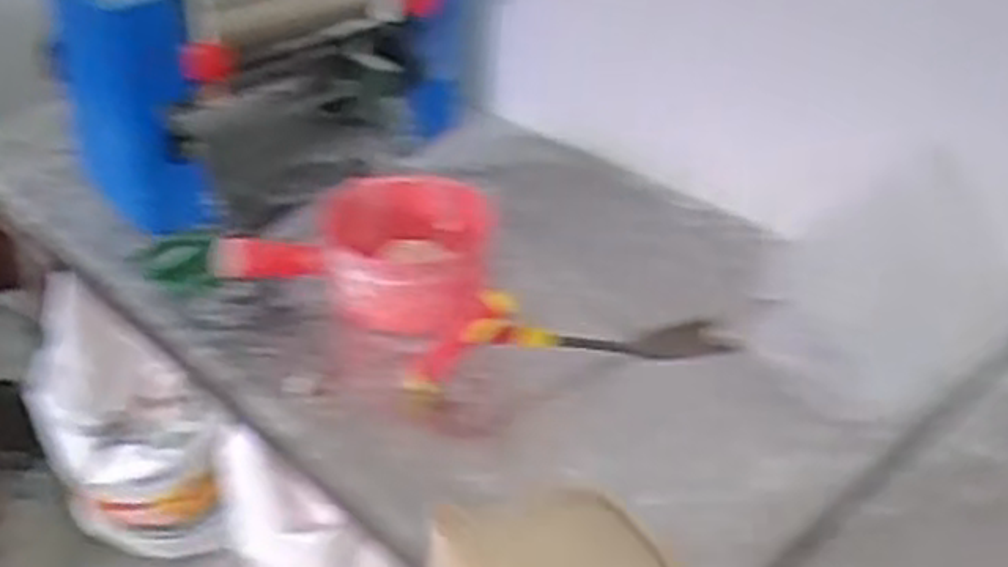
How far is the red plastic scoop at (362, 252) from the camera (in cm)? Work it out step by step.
Edge pixels: (213, 250), (487, 277)
True size ~ 29.0 cm
Apparent size = sqrt((487 - 213)**2 + (277 - 250)**2) = 275 px
Focal length ~ 1120 px
Depth = focal length * true size / apparent size = 1120 * 29.0 / 275 = 118.1 cm
